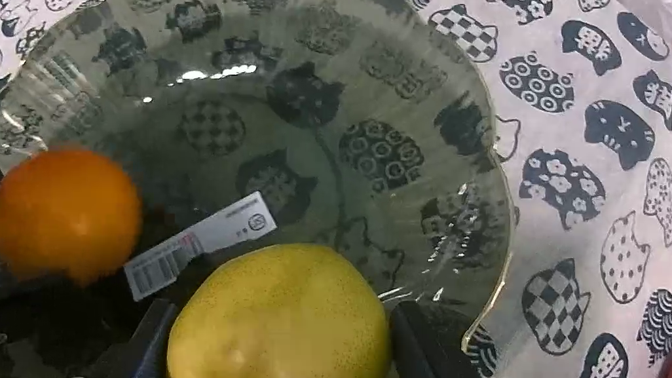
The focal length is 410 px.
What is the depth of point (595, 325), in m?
0.13
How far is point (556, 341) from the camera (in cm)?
13.0
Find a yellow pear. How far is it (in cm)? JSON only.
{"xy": [277, 350], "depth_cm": 8.7}
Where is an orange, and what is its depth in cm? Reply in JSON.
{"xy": [66, 213], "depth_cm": 13.6}
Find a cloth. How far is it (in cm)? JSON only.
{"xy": [595, 111], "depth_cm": 15.3}
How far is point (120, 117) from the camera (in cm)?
22.0
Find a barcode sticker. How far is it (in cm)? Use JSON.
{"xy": [196, 253], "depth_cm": 18.3}
